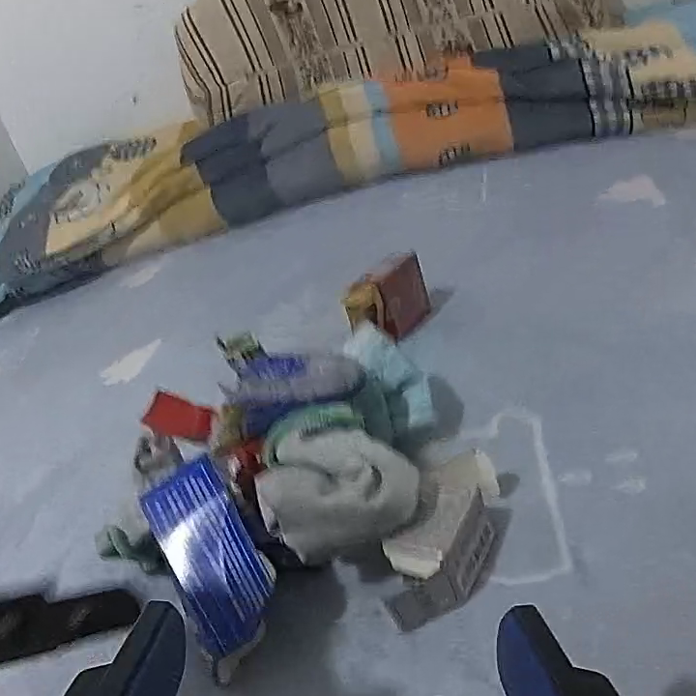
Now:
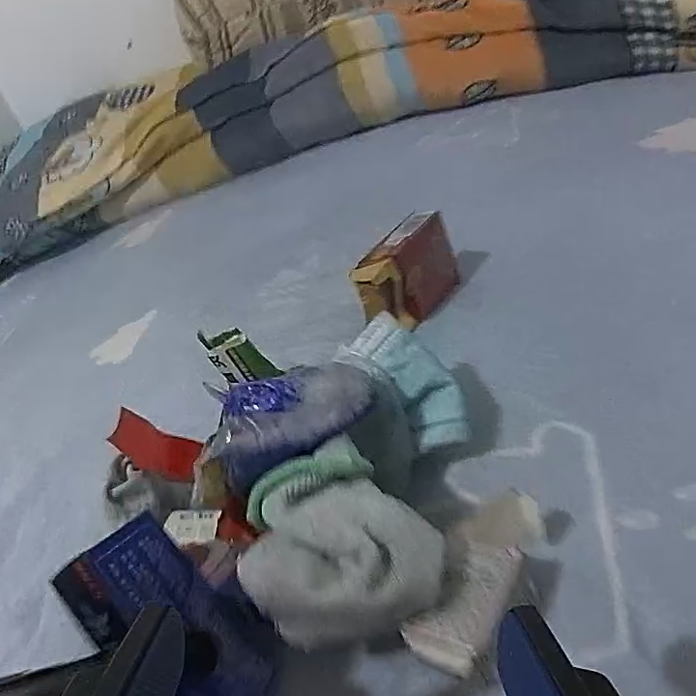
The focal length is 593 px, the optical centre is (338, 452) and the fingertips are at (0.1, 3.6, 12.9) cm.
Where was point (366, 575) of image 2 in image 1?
[362, 487]
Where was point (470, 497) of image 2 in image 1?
[439, 460]
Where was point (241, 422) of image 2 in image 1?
[257, 380]
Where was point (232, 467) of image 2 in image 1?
[248, 414]
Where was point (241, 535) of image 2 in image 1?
[253, 472]
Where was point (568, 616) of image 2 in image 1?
[518, 548]
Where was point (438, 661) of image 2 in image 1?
[414, 570]
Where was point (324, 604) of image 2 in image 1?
[326, 506]
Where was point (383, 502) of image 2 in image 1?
[374, 444]
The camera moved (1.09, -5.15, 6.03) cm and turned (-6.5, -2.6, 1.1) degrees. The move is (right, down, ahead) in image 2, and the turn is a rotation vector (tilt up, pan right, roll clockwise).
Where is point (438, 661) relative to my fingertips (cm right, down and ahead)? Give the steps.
Same point in image 1: (414, 570)
Lens distortion: small
With the camera's turn undone = (414, 570) rotated by (6.5, 2.6, -1.1) degrees = (442, 500)
Shift in y = 500 − 661 = -161 px
Pixels from centre = 500 − 452 = 48 px
Depth = (focal length × move down − pixels from centre × move ahead) / shift = (593 × (-5.15) − 48 × 6.03) / (-161) = (-3053.95 − 289.44) / (-161) = -3343.39 / (-161) = 20.8 cm
Right of the camera ≈ 3.7 cm
Down from the camera ≈ 7.7 cm
From the fingertips = (right, down, depth) − fingertips = (3.7, 7.7, 20.8) − (0.1, 3.6, 12.9) = (3.6, 4.1, 7.9) cm
Between the fingers? no
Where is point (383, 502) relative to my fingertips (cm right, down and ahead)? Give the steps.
Same point in image 1: (374, 444)
Lens distortion: small
With the camera's turn undone = (374, 444) rotated by (6.5, 2.6, -1.1) degrees = (401, 375)
Shift in y = 375 − 502 = -127 px
Pixels from centre = 375 − 452 = -77 px
Depth = (focal length × move down − pixels from centre × move ahead) / shift = (593 × (-5.15) − (-77) × 6.03) / (-127) = (-3053.95 − (-464.31)) / (-127) = -2589.64 / (-127) = 20.4 cm
Right of the camera = (x − centre x) × depth / focal length = (383 − 338) × 20.4 / 593 = 1.5 cm
Down from the camera = (y − centre y) × depth / focal length = (502 − 452) × 20.4 / 593 = 1.7 cm
From the fingertips = (right, down, depth) − fingertips = (1.5, 1.7, 20.4) − (0.1, 3.6, 12.9) = (1.4, -1.9, 7.5) cm
Between the fingers? no
